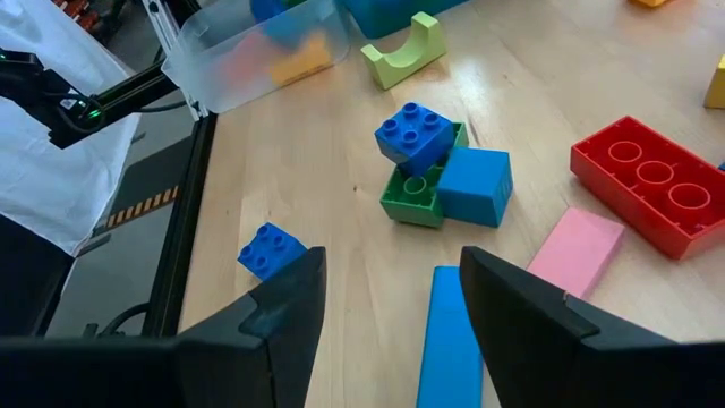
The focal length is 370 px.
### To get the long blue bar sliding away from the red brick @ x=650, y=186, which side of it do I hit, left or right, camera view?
right

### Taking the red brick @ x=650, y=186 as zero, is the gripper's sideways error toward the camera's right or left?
left

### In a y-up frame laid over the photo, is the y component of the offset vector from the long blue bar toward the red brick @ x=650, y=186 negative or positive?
positive

